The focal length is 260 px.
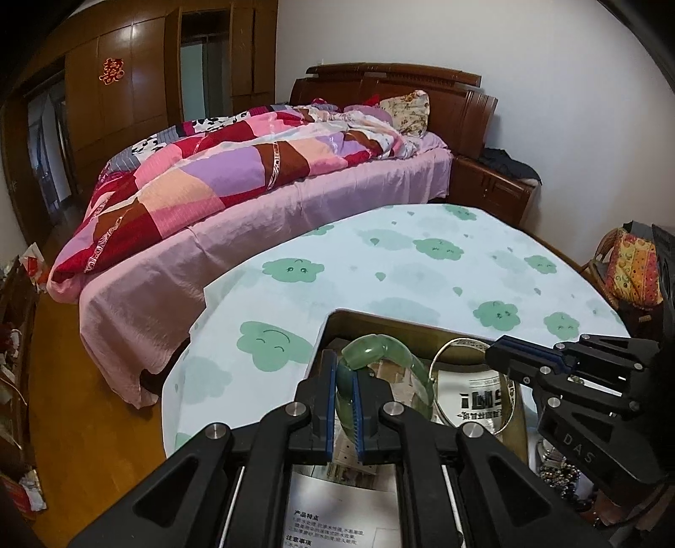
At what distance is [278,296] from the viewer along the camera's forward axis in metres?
0.245

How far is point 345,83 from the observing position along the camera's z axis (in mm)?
1744

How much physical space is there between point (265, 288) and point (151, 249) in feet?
1.711

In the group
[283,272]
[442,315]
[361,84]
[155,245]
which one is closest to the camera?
[442,315]

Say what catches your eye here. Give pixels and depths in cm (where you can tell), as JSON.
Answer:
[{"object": "pink patchwork quilt", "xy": [236, 177], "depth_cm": 68.8}, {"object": "open gold tin box", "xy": [337, 318], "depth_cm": 18.9}, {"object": "green jade bead bracelet", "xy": [391, 355]}, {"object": "wicker chair", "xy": [605, 246]}]

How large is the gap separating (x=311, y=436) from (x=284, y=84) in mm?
3640

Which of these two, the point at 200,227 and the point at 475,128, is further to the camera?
the point at 475,128

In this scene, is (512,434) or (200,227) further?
(200,227)

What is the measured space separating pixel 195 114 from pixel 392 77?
2803mm

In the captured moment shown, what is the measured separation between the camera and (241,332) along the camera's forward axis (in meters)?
0.213

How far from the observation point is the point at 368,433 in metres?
0.069

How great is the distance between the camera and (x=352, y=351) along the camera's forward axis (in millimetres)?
107

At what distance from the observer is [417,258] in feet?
1.009

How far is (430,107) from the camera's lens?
136.0cm

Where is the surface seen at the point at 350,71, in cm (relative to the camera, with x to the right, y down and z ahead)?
(9.2, -195.5, 170.4)

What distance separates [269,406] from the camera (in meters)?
0.169

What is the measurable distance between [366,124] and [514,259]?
1.230 meters

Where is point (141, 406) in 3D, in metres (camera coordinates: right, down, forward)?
(-0.674, 0.394, 0.620)
